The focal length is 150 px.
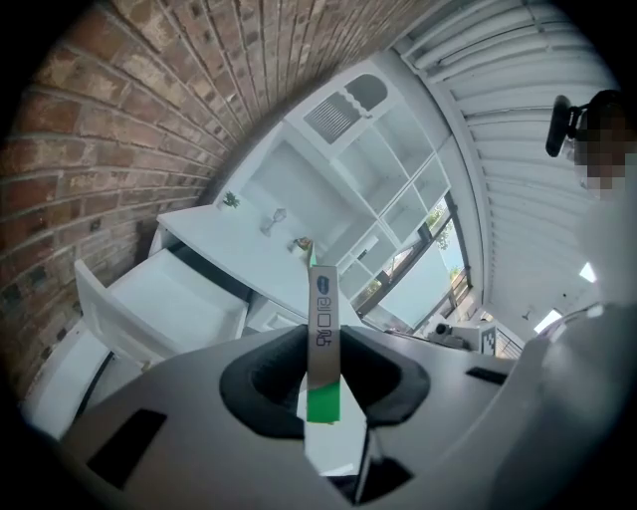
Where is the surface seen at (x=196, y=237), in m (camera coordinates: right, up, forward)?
(-0.346, 0.046, 0.349)

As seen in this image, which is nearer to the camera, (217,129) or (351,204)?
(217,129)

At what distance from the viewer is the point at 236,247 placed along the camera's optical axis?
48.4 centimetres

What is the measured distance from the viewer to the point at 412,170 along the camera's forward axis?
2.547ft

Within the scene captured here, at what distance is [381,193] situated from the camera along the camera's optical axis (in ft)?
2.911

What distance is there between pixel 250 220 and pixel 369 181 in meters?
0.822

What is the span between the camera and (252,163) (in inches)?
25.20

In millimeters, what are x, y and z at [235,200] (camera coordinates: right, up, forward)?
(-398, 250, 628)

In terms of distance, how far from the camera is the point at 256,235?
28.75 inches

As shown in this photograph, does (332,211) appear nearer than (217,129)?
No

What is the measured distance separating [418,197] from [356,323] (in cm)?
84.2

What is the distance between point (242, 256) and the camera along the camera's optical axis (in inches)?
18.58

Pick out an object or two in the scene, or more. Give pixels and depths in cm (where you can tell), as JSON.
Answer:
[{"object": "drawer", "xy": [162, 303]}, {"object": "box", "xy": [321, 321], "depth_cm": 10.0}]

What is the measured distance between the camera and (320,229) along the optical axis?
3.491 ft

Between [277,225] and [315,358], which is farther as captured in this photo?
[277,225]

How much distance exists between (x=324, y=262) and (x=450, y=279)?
9.680 feet

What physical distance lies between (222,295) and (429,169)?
1.415 meters

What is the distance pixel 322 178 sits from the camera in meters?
0.919
